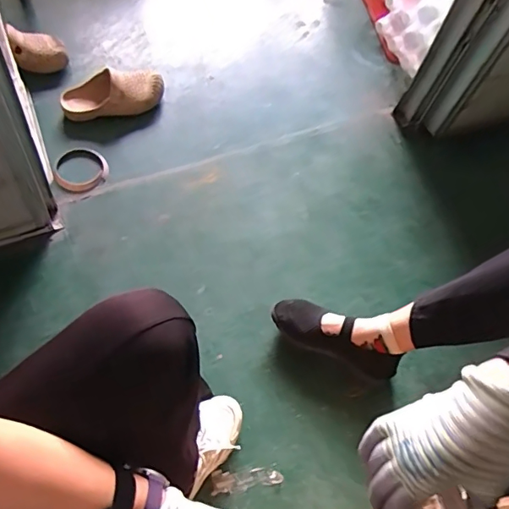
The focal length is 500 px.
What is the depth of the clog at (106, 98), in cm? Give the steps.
Endpoints: (59, 99), (164, 88)
Actual span ≈ 24.1 cm
Span in pixels = √((164 - 59)² + (99 - 88)²) = 106 px
Distance from the camera = focal length × actual span / span in pixels = 500 × 24.1 / 106 = 113.7 cm
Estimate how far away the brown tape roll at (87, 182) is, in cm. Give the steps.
Endpoints: (53, 171), (108, 171)
Actual span ≈ 12.4 cm
Span in pixels = 108 - 53 = 55 px
Distance from the camera = focal length × actual span / span in pixels = 500 × 12.4 / 55 = 112.7 cm
